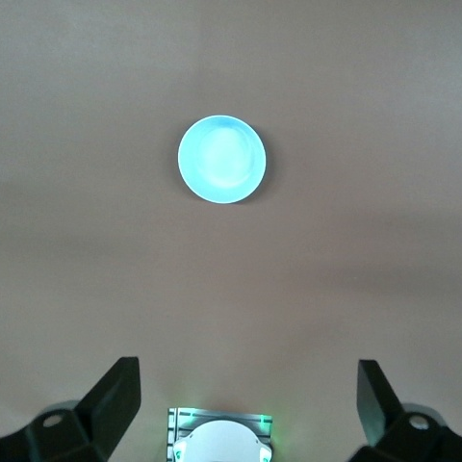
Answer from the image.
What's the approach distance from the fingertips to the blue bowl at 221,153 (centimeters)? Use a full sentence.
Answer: The blue bowl at 221,153 lies ahead of the gripper tips, along the gripper axis, by 40.2 centimeters.
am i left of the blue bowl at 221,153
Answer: No
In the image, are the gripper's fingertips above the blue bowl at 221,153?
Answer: No.
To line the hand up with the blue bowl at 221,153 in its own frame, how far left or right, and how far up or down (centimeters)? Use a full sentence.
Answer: To center the blue bowl at 221,153 on the tool axis, the gripper moves 6.6 centimeters to the left and 13.0 centimeters up.
